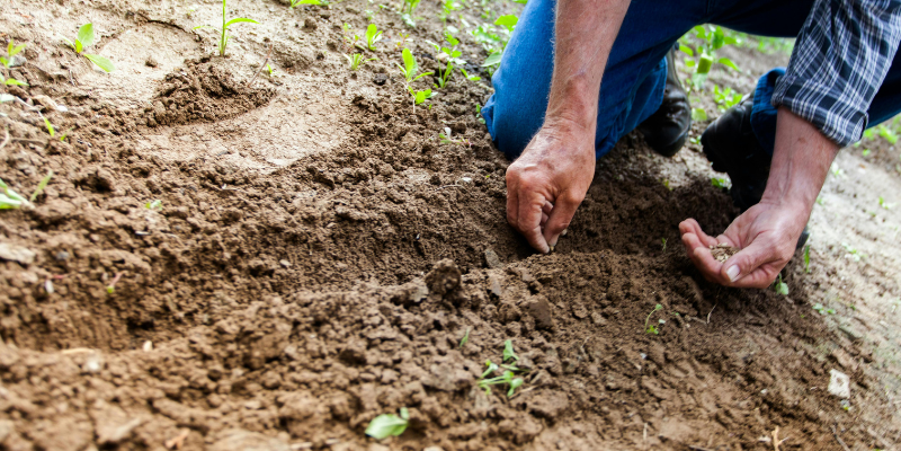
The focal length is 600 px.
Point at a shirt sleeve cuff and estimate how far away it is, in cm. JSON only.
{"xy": [822, 111], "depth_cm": 74.8}
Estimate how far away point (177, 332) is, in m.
0.557
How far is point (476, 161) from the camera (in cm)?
82.2
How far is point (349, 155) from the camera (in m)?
0.756
